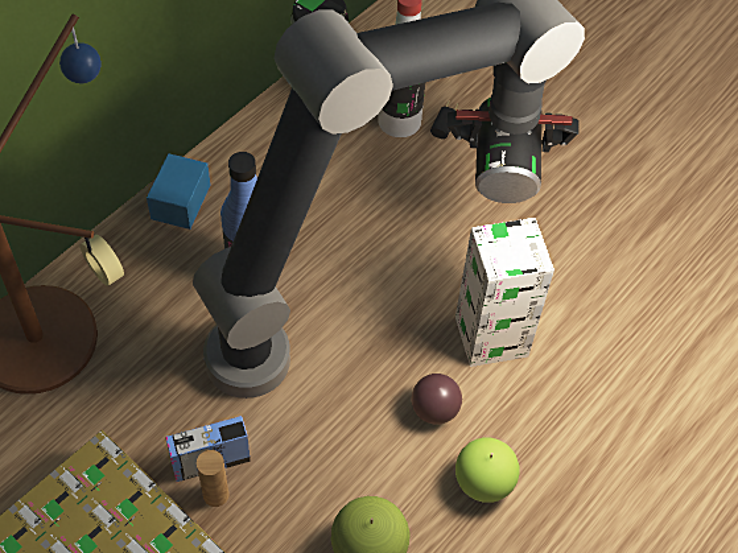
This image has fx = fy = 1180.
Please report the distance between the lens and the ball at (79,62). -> 1.21 m
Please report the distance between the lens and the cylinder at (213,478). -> 1.25 m
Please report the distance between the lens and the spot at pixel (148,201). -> 1.49 m
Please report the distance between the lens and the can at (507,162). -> 1.31 m
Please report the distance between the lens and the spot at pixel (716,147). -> 1.62 m
